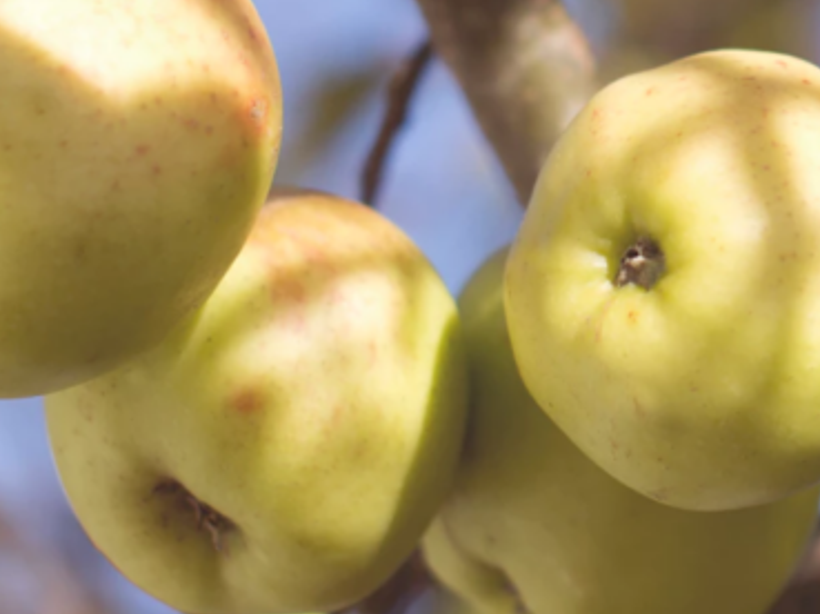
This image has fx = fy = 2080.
- Length of the apple calyx at pixel column 198, row 512 (longest side)? Answer in cm. Reply in plain English.
- Estimated 1.3 cm.
- Guess how far the green apple at pixel column 30, row 136 is from the lens. Answer in cm. Reply in plain English.
- 27.1 cm or so.
- How much jaw opening does the thin twig at pixel column 394, row 119 require? Answer in cm. Reply in plain English.
- Somewhere near 0.4 cm.
- How far is the apple calyx at pixel column 198, row 512 from where the picture was taken? Answer in cm. Reply in plain English.
- It's 32.2 cm away.
